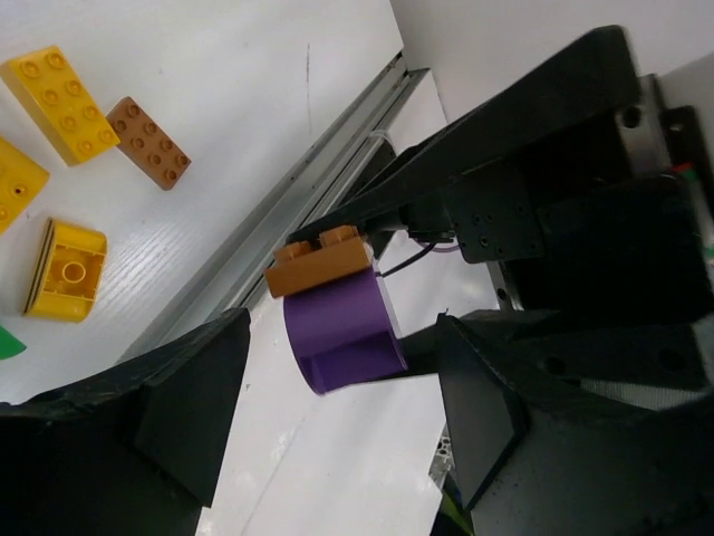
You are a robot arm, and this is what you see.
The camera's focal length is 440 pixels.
If the left and right halves of the photo were swapped, would the brown plate at (x=148, y=142) end up in the right half?
Answer: yes
For the yellow brick at (x=58, y=101) to stay on its side of the gripper but get farther away, must it move right or left in the camera's view?
Answer: left
